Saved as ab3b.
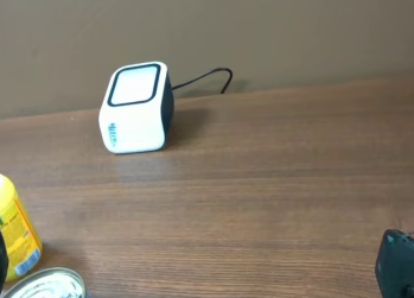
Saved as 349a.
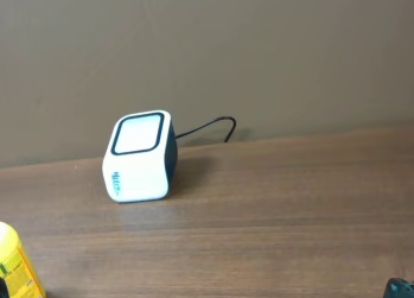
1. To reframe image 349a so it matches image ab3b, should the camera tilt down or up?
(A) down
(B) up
A
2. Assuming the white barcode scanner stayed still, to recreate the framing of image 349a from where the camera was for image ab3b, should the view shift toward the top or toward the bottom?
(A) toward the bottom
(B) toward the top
B
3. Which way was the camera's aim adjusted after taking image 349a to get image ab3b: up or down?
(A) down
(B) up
A
